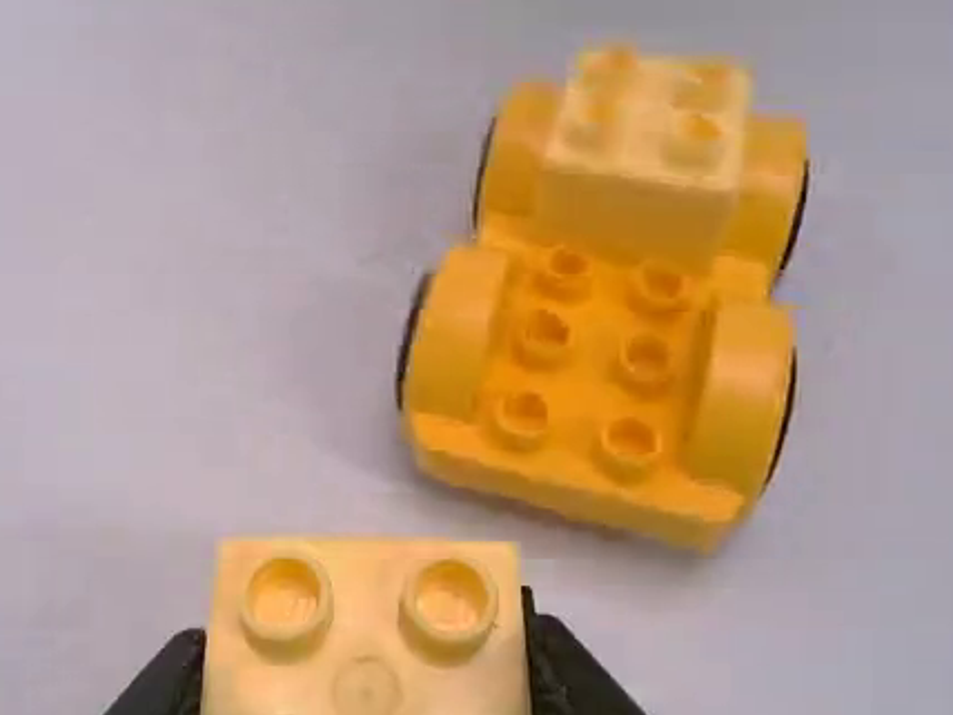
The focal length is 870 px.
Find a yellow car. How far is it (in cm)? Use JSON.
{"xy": [597, 350], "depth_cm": 14.4}
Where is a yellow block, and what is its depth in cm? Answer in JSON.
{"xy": [366, 713], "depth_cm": 8.1}
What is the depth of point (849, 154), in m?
0.200
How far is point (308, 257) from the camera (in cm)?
19.0
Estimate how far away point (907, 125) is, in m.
0.204
